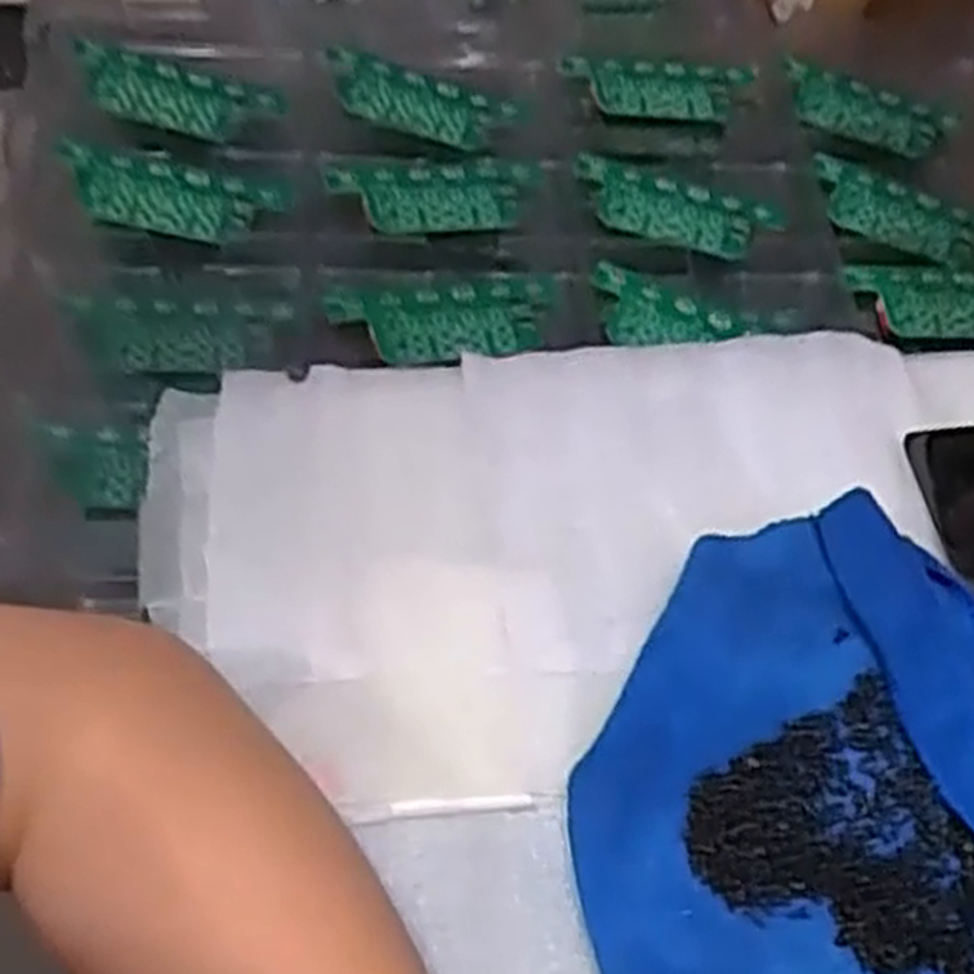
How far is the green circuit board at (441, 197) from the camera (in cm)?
72.8
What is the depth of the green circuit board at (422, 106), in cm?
76.8
